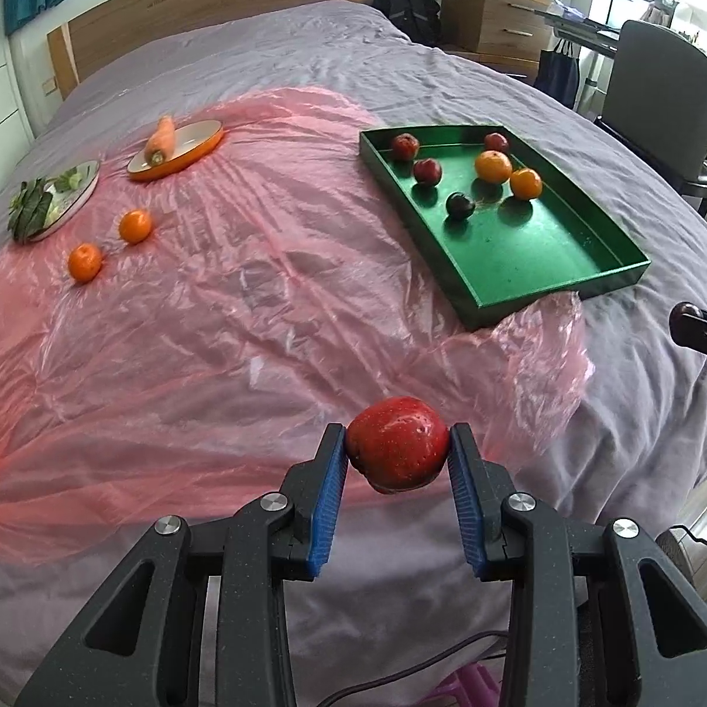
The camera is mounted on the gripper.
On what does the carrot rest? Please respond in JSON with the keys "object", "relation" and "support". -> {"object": "carrot", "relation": "on", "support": "orange-sided plate"}
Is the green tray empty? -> No, the green tray has several round fruits in it.
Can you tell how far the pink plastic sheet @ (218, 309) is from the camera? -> 26.4 centimetres.
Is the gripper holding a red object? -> Yes, it is.
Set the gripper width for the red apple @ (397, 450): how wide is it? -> 3.0 centimetres.
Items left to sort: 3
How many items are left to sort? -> 3 items
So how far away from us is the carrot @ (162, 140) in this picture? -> 38.9 centimetres.
